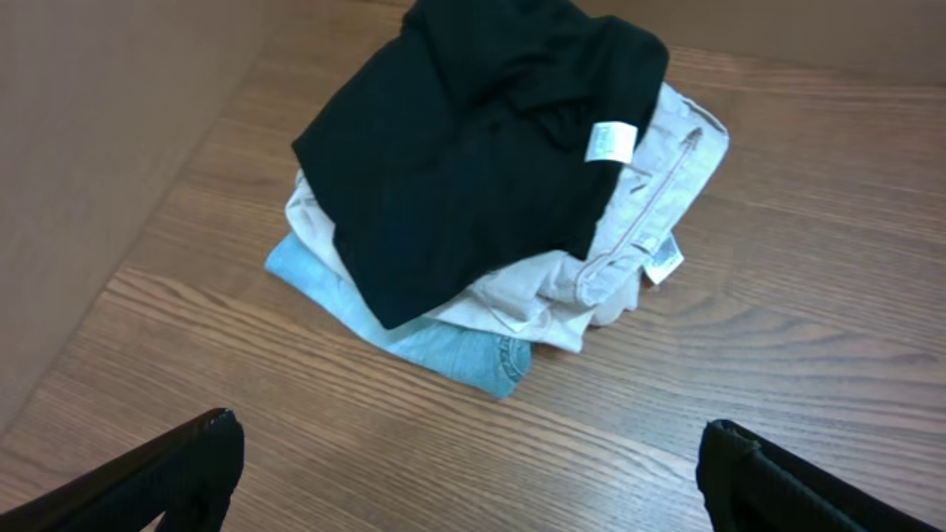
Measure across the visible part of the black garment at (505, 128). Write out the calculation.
True span ≈ 27.1 cm
Edges: (315, 196), (663, 72)
Apparent span = sqrt((663 - 315)^2 + (196 - 72)^2) = 369 px
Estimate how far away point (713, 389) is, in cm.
33.9
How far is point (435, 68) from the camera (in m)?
0.355
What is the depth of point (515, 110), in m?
0.358
